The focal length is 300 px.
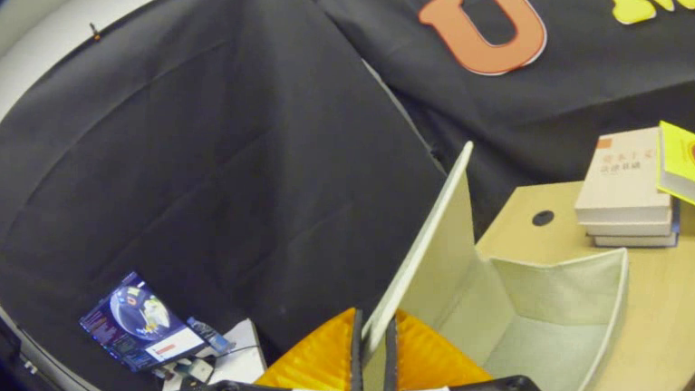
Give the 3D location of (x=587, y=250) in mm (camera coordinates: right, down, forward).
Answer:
(438, 118, 407)

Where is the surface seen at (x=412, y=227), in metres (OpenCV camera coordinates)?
(0.224, 0.126, 1.004)

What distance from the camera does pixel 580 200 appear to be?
1.271 feet

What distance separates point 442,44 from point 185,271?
1.180 m

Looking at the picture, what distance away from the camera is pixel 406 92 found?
959 millimetres

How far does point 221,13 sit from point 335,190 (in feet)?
3.010

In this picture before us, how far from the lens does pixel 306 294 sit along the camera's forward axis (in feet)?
3.250

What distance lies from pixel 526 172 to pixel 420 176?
1.169 feet

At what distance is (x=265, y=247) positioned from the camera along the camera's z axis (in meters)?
0.966

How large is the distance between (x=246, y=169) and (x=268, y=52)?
481mm

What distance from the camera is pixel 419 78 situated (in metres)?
0.878

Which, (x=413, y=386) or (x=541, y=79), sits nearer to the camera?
(x=413, y=386)

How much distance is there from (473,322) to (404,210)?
0.697 m

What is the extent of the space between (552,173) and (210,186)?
3.483 feet

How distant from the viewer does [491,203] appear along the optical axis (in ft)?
3.205

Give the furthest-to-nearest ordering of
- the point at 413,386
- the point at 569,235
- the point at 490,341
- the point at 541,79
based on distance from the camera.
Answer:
the point at 541,79 → the point at 569,235 → the point at 490,341 → the point at 413,386

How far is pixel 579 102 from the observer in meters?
0.526

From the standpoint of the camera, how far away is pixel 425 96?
0.902 m

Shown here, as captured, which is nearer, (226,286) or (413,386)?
(413,386)

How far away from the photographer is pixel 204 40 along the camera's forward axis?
862 mm

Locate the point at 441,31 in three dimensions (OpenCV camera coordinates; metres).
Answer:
(0.264, -0.552, 0.713)

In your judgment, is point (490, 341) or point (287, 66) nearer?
point (490, 341)

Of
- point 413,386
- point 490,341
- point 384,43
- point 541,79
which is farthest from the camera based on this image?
point 384,43
